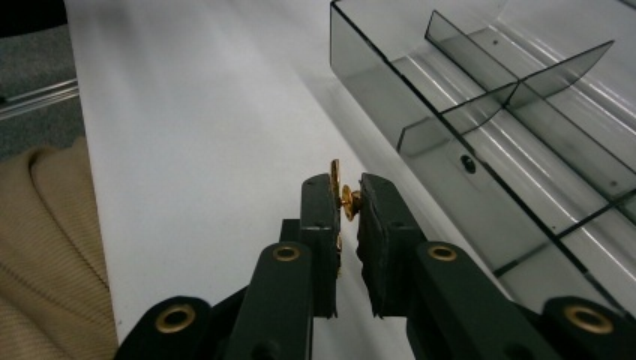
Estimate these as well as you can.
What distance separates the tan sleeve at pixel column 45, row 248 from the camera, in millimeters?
Around 210mm
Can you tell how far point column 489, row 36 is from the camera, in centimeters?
Around 19.6cm
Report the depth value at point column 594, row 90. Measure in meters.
Around 0.167m
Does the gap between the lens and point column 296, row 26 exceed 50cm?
No
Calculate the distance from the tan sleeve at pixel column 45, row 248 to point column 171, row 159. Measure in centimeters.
Around 13.6cm
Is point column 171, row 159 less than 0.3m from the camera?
Yes
